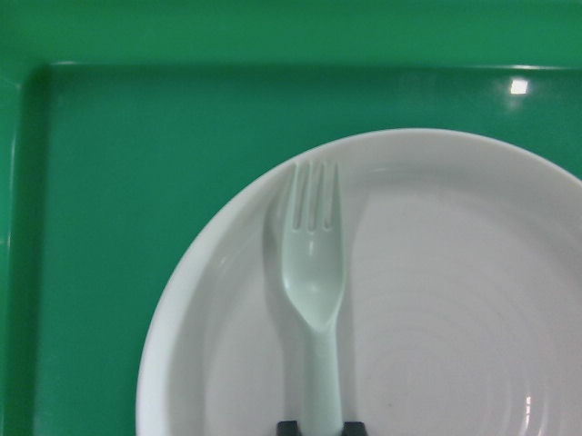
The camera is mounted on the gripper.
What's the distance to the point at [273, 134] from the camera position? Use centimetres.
17.1 centimetres from the camera.
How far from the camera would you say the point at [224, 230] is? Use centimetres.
I'd estimate 15.1 centimetres.
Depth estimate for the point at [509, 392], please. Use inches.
Somewhere near 6.2 inches.
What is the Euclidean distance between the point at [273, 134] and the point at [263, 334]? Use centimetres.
7.9 centimetres
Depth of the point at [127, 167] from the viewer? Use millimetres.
The point at [127, 167] sits about 170 millimetres away.
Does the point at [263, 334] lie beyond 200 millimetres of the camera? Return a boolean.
false
